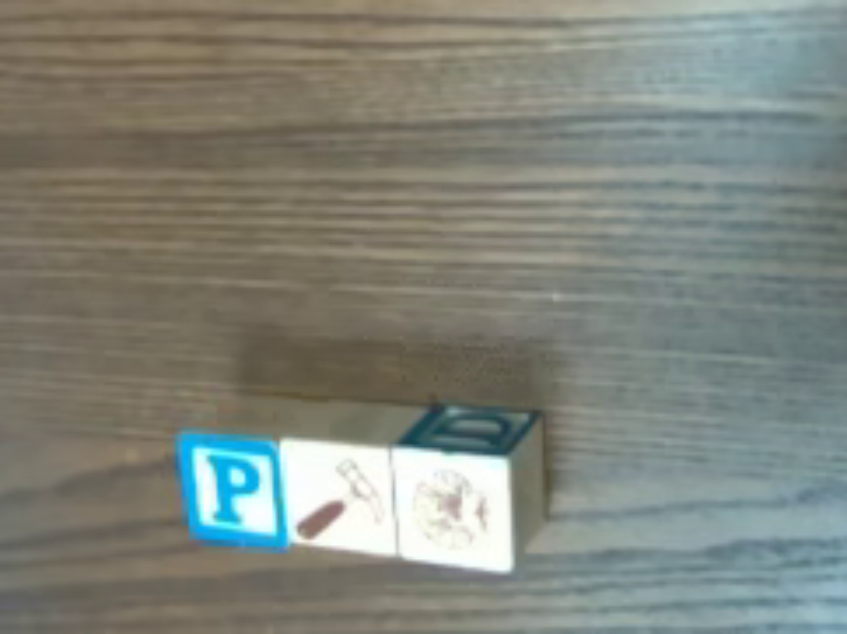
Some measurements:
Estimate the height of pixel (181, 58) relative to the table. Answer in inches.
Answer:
0.0 in
